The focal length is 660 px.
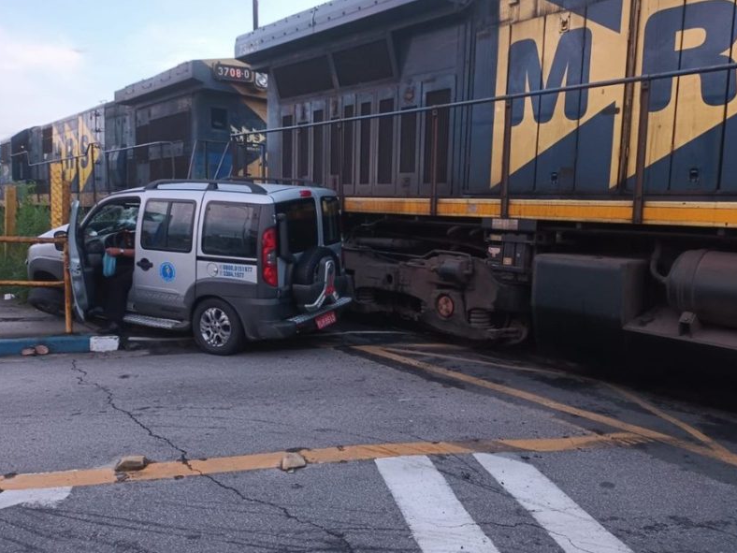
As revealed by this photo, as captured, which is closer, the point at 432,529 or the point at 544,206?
the point at 432,529

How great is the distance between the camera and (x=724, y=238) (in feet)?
17.3

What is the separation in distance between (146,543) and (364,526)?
1121mm

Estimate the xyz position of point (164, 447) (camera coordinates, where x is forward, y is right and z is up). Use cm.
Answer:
(464, -142, -119)

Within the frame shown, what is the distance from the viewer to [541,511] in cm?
376

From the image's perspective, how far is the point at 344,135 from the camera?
9740 millimetres

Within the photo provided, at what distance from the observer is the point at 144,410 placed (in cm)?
544

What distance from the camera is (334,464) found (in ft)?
14.4

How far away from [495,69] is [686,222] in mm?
3231

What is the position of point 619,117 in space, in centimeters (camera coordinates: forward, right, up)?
(639, 244, 154)

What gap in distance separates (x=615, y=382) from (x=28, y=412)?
5340mm

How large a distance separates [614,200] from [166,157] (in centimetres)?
1097

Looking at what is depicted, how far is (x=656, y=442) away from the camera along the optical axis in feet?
16.0

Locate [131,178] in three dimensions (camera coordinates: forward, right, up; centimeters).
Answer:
(1593, -567, 235)

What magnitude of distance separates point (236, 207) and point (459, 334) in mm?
2918

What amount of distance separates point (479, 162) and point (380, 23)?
8.14 ft

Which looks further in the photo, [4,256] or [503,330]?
[4,256]

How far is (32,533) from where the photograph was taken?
346 centimetres

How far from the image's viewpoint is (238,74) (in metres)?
13.5

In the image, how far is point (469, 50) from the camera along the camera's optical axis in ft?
26.2

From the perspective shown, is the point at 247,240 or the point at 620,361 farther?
the point at 247,240

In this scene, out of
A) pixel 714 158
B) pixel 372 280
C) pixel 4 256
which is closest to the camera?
pixel 714 158

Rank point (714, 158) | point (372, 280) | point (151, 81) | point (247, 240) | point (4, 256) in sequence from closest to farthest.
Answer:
point (714, 158) < point (247, 240) < point (372, 280) < point (4, 256) < point (151, 81)
